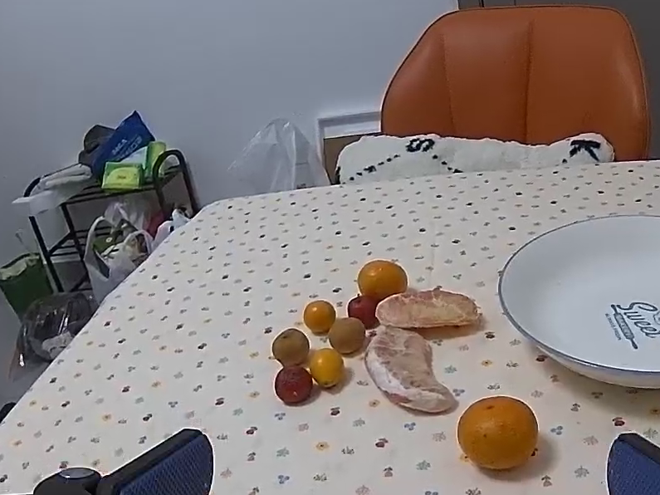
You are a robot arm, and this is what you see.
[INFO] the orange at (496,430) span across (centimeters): 4.3
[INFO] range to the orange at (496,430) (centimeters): 31.3
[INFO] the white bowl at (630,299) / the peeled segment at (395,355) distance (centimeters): 18.0
